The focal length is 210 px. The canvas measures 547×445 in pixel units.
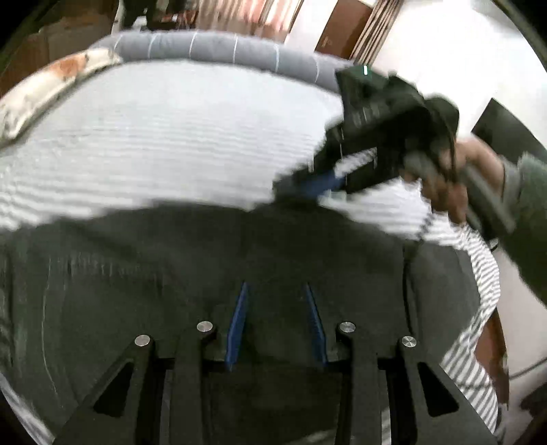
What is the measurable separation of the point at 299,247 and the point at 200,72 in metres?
0.666

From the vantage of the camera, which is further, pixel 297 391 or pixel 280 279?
pixel 280 279

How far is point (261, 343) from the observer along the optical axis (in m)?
0.143

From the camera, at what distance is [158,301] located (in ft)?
0.431

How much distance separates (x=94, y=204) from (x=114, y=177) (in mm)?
43

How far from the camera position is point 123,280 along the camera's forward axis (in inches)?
5.05

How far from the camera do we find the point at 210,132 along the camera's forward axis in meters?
0.290

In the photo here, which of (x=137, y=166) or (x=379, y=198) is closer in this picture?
(x=137, y=166)

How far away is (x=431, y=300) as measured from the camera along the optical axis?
0.778 feet

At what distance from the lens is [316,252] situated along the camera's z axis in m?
0.215

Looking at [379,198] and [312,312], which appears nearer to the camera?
[312,312]

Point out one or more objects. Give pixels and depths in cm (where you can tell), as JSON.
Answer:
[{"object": "grey rolled blanket", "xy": [212, 48]}, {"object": "grey-and-white striped bed sheet", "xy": [164, 137], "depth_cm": 25.2}]

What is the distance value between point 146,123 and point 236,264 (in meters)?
0.283

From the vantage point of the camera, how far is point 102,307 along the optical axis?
0.360ft

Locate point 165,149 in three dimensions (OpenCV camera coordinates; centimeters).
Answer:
(-14.4, -10.8, 23.7)

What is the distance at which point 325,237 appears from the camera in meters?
0.232

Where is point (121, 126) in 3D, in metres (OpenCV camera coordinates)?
(-0.246, -0.169, 0.240)

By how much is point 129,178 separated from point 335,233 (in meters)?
0.249
